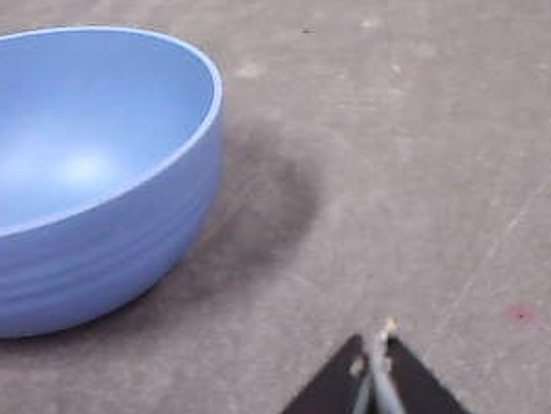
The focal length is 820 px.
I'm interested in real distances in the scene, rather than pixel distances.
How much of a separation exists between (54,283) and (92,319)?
51mm

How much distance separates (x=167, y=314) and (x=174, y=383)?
0.120 feet

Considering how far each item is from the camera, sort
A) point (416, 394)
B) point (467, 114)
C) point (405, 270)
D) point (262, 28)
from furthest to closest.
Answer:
point (262, 28) > point (467, 114) > point (405, 270) > point (416, 394)

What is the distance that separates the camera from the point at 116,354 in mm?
306

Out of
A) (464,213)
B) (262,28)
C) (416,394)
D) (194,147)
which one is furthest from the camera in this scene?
(262,28)

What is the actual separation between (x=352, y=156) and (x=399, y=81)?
0.08 metres

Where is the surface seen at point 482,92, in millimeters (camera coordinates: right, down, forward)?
(108, -60, 422)

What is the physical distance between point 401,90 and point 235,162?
0.10 m

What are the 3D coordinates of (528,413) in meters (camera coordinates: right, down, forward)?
(0.080, 0.066, 0.257)

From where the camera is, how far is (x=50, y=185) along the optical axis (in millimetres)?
376

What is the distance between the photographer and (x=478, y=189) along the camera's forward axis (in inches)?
13.95

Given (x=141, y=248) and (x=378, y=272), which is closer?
(x=141, y=248)

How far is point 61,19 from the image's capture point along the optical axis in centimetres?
57.0

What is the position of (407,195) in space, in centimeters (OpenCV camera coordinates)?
(5.8, -0.5, 35.9)

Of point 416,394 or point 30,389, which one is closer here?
point 416,394

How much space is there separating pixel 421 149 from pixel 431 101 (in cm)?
4.5

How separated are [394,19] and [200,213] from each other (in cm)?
25.6

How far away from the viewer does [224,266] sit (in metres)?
0.34

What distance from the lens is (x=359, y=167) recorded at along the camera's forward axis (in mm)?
381

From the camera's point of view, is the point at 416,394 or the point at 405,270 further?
the point at 405,270

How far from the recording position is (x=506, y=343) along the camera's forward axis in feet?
0.92

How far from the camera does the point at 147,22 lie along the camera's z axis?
21.57 inches

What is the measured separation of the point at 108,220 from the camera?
0.876 ft
